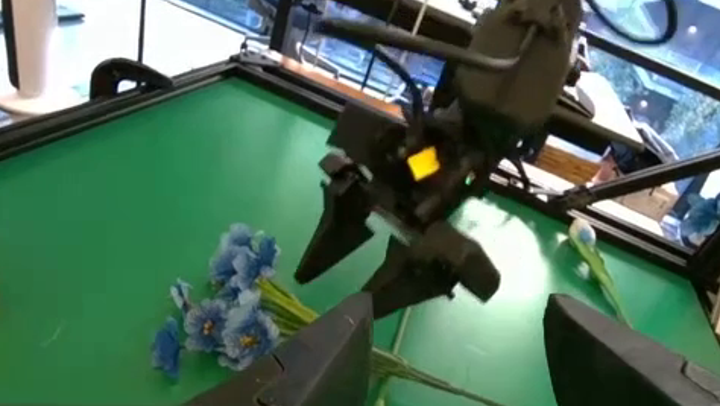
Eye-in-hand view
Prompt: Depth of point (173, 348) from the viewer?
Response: Roughly 31.7 cm

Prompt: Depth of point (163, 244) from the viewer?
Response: Roughly 40.6 cm

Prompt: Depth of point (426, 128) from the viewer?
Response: Roughly 30.4 cm

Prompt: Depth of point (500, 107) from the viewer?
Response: Roughly 27.6 cm

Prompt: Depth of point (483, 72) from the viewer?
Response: Roughly 27.6 cm

